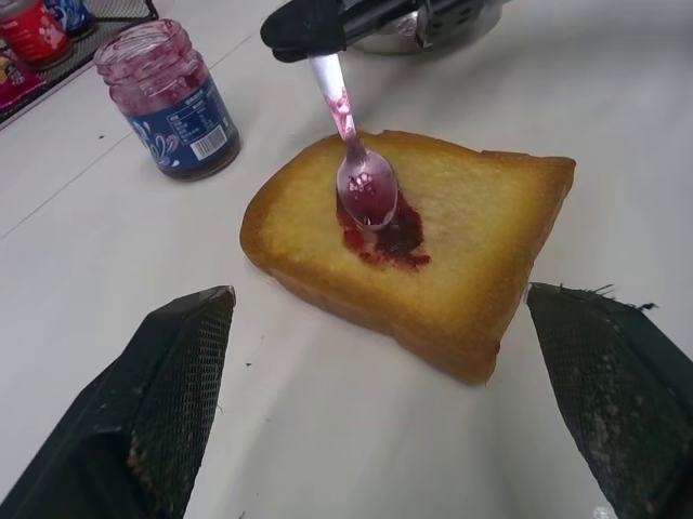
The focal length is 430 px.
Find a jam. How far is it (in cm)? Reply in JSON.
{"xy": [393, 245], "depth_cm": 18.2}
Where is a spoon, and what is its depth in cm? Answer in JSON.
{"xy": [366, 181], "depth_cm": 18.5}
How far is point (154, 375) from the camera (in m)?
0.06
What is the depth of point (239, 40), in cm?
41.4
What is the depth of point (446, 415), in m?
0.15
